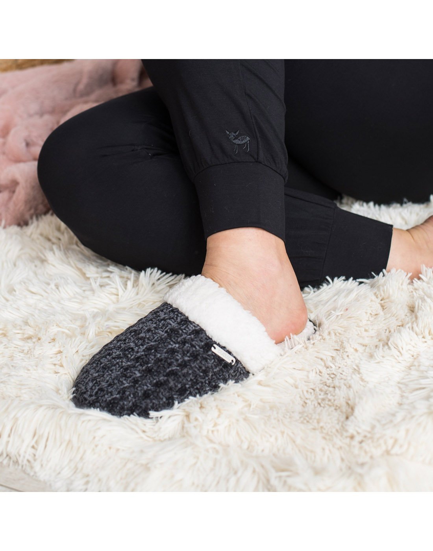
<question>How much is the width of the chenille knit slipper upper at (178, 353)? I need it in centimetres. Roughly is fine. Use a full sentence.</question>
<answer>The chenille knit slipper upper at (178, 353) has a width of 9 centimetres.</answer>
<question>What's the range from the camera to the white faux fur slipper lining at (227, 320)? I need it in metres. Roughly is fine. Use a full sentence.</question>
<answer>The camera sees the white faux fur slipper lining at (227, 320) at a depth of 0.68 metres.</answer>
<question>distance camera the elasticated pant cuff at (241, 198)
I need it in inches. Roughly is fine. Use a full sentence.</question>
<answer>In camera coordinates, the elasticated pant cuff at (241, 198) has a depth of 28 inches.</answer>
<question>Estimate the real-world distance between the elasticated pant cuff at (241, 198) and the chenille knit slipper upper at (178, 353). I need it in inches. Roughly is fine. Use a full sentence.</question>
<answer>A straight line from the elasticated pant cuff at (241, 198) to the chenille knit slipper upper at (178, 353) would be 7 inches long.</answer>
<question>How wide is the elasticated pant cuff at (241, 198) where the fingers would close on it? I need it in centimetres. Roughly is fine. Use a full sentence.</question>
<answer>The width across the elasticated pant cuff at (241, 198) works out to 9 centimetres.</answer>
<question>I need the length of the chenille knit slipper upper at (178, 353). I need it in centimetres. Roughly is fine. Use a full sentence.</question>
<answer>From one end to the other, the chenille knit slipper upper at (178, 353) is roughly 24 centimetres.</answer>
